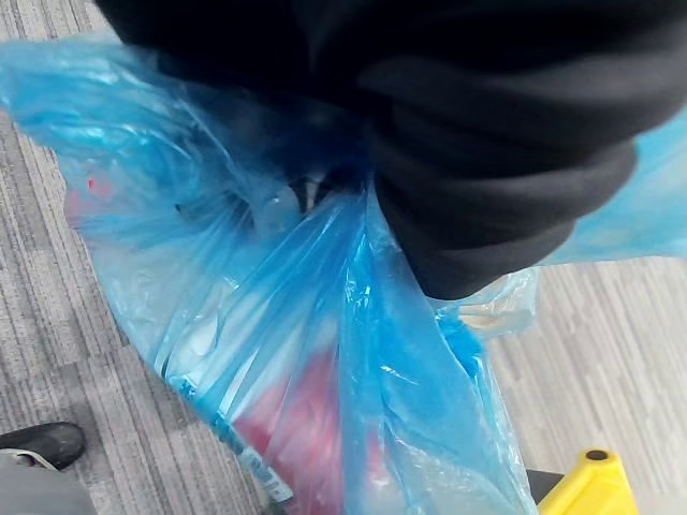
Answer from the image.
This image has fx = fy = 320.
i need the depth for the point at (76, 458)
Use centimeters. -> 45.7 centimeters from the camera.
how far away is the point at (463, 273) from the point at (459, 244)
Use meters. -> roughly 0.008 meters
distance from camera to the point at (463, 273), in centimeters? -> It's 7.2 centimeters away.
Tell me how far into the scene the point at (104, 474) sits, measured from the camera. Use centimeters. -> It's about 47.4 centimeters away.
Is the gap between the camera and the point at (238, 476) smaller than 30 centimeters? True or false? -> False.
